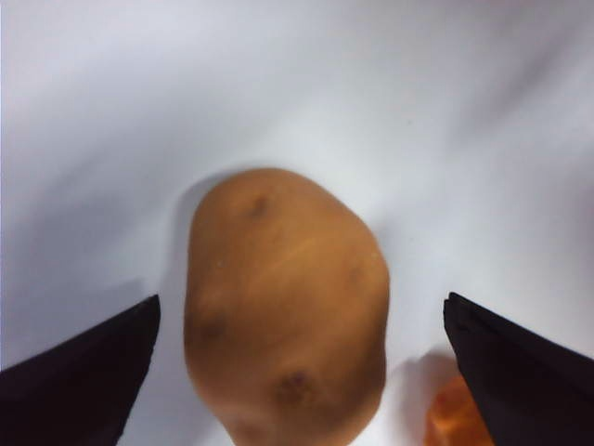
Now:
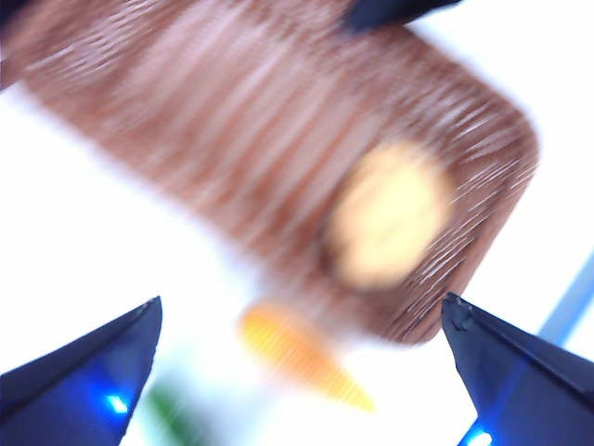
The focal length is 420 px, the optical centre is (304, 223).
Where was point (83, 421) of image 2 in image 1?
on the gripper
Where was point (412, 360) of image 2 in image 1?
out of view
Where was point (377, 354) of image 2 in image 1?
out of view
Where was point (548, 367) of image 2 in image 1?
on the gripper
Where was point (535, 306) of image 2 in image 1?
out of view
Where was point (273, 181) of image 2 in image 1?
out of view
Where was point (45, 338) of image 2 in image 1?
out of view
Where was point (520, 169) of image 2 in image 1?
out of view
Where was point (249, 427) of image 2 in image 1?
out of view
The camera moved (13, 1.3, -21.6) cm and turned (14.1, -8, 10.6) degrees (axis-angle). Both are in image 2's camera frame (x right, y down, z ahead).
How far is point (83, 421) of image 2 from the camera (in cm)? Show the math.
In image 1: it moves with the camera, so can't triangulate
Depth ~ 7.9 cm
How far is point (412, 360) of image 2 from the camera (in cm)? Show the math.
In image 1: out of view, so can't triangulate
Depth ~ 34.3 cm
